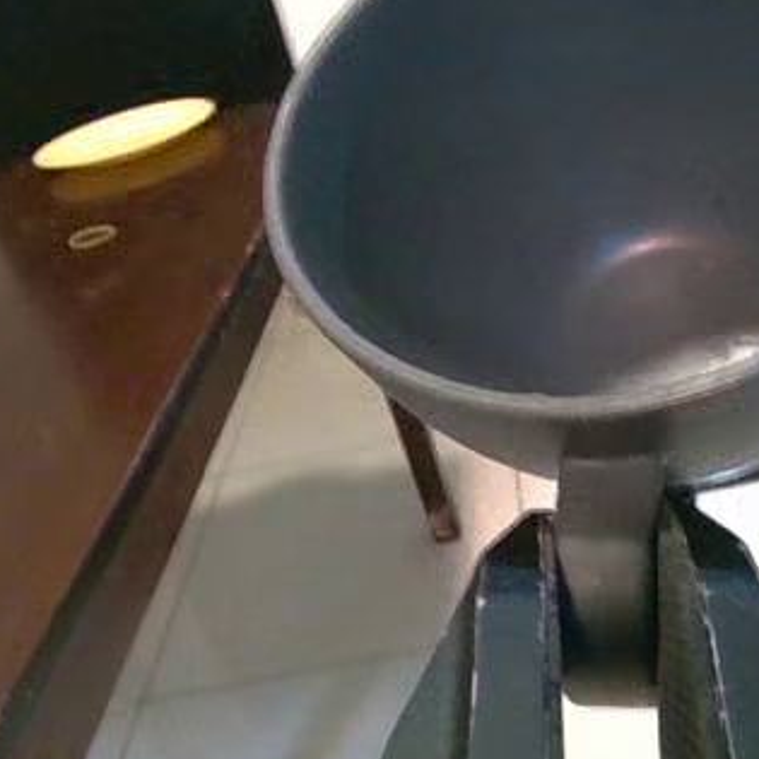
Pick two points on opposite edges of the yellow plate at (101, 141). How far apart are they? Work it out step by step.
True span ≈ 20.4 cm
Endpoints: (34, 164), (212, 105)
Span in pixels = √((212 − 34)² + (164 − 105)²) = 188 px
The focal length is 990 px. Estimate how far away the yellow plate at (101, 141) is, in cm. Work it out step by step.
Depth = focal length × true span ÷ span in pixels = 990 × 20.4 ÷ 188 = 107.4 cm
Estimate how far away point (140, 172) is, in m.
1.000
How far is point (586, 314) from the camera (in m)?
0.172
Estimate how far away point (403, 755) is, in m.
0.076
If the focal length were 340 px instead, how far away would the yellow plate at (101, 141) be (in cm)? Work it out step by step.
Depth = focal length × true span ÷ span in pixels = 340 × 20.4 ÷ 188 = 36.9 cm
